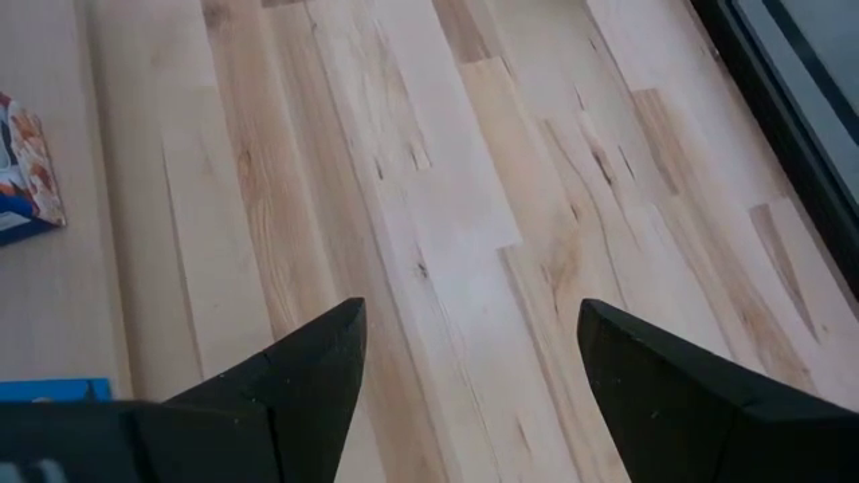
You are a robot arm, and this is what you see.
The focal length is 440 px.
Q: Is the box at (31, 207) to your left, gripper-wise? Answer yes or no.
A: yes
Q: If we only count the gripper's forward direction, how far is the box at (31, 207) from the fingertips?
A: about 10.7 cm
